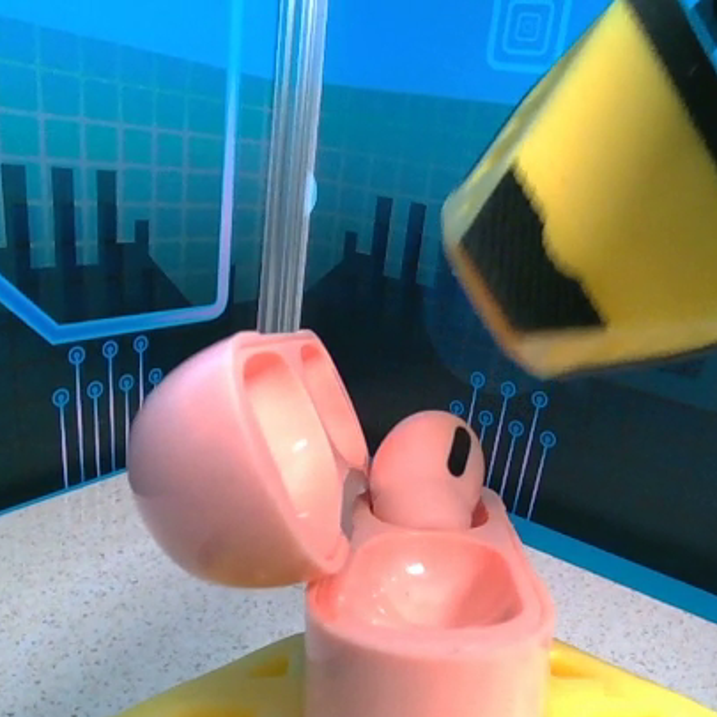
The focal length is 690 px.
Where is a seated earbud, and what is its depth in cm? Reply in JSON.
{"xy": [427, 470], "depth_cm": 8.2}
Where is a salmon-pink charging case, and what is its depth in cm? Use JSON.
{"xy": [431, 611], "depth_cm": 6.6}
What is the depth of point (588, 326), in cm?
8.5
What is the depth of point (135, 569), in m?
0.56
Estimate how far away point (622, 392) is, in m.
0.67
